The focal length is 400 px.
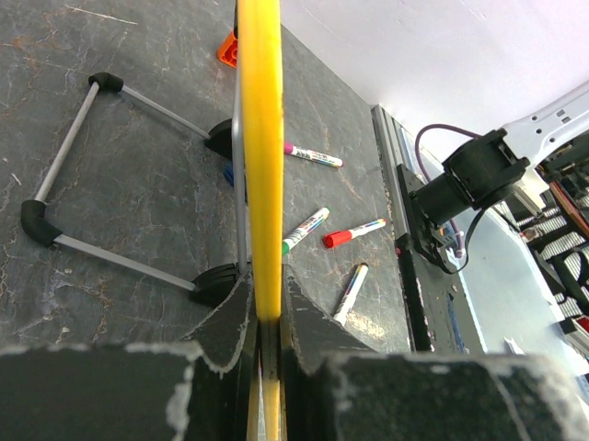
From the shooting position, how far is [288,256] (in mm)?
333

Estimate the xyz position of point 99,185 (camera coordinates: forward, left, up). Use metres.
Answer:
(0.241, 0.121, 0.022)

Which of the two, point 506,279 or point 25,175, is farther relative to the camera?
point 506,279

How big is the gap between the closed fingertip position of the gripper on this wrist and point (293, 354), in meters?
0.078

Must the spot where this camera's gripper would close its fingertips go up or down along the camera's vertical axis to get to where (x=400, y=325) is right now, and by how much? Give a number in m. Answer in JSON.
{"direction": "down", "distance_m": 0.086}

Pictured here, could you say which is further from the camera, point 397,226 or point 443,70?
point 443,70

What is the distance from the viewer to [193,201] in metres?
0.292

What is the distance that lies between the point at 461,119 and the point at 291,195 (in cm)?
60.3

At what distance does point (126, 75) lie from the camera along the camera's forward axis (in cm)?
31.7

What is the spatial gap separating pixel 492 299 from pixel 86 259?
610mm

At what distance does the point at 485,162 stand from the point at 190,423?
56.1 cm

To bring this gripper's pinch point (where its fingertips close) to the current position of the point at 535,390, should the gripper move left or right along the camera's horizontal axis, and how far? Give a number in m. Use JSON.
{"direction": "right", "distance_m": 0.028}

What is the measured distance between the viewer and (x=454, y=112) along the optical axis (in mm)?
836

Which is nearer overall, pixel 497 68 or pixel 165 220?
pixel 165 220

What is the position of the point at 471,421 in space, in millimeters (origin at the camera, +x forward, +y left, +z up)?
(31, -14, -15)

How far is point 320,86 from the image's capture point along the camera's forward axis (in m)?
0.643

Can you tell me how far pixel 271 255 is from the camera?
7.9cm

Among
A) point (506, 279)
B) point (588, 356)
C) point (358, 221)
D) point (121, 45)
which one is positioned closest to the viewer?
point (121, 45)

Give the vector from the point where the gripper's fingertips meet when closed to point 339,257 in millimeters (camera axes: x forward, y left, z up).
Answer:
(240, -52, -17)

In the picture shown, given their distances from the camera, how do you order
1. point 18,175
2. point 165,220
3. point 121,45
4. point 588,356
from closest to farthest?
point 18,175 → point 165,220 → point 121,45 → point 588,356

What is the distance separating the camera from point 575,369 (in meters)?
0.741

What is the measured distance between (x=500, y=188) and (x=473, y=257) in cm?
20.0

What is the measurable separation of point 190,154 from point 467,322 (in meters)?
0.399

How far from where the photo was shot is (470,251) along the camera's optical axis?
2.285 feet

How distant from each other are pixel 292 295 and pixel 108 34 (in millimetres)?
326

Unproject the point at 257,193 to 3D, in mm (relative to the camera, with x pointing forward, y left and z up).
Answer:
(69, 7, 5)

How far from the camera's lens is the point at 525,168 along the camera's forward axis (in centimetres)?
51.0
